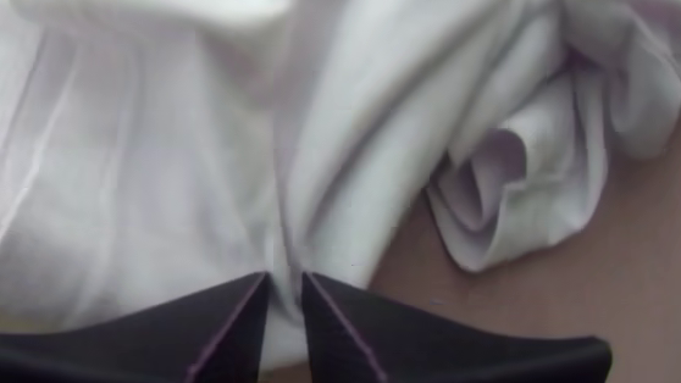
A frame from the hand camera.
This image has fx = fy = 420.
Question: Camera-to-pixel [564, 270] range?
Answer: 17.0 centimetres

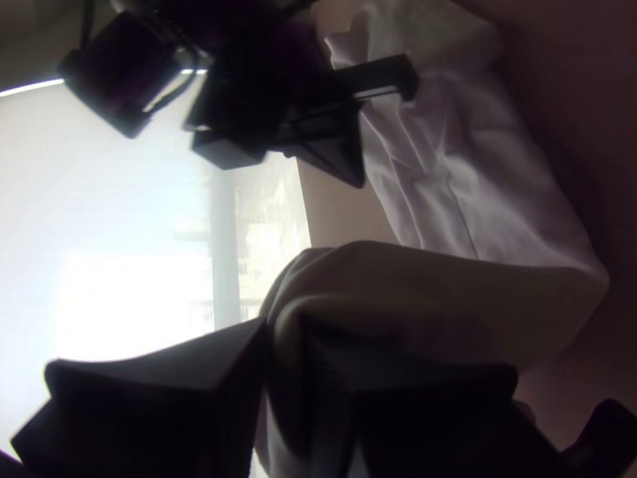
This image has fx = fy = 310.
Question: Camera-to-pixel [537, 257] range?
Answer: 16.1 centimetres

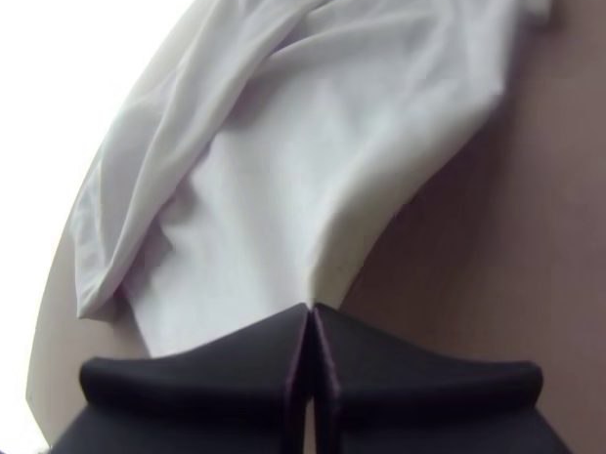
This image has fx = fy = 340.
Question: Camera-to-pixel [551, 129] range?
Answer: 15.1 centimetres

